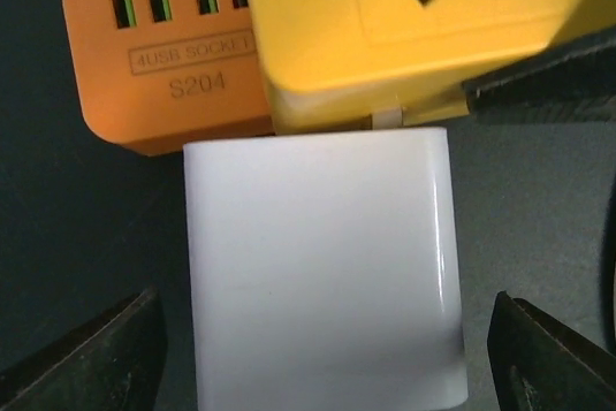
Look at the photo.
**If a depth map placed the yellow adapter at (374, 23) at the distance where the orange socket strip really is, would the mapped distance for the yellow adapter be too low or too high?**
Too high.

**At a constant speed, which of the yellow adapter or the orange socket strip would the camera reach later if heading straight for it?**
The orange socket strip.

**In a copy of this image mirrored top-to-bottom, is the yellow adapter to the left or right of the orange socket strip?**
Right.

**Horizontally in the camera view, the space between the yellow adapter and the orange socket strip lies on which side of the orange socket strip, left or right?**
Right.

